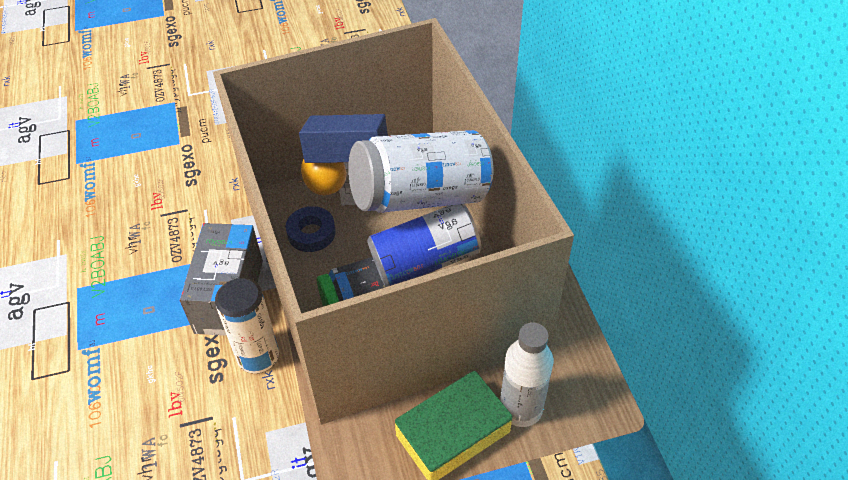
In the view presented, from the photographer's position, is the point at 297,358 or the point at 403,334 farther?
the point at 297,358

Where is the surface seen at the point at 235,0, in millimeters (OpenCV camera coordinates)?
(-344, -437, 1489)

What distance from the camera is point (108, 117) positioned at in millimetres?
1297

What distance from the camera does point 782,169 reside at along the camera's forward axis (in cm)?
107.6

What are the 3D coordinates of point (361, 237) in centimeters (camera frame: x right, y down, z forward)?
(-8.7, -0.3, 113.3)

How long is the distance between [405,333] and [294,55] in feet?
1.318

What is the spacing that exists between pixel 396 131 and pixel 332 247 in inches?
8.22

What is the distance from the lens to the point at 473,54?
98.91 inches

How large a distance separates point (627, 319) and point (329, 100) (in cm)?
89.2

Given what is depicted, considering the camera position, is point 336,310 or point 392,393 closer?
point 336,310

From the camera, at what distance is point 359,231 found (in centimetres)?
114.0

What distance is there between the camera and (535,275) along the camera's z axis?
0.884 meters

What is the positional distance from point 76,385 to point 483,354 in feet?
1.633

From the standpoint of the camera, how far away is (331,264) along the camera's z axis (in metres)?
1.104

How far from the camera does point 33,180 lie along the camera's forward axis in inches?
47.78

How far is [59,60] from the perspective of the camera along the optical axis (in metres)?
1.388

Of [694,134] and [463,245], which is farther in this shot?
[694,134]
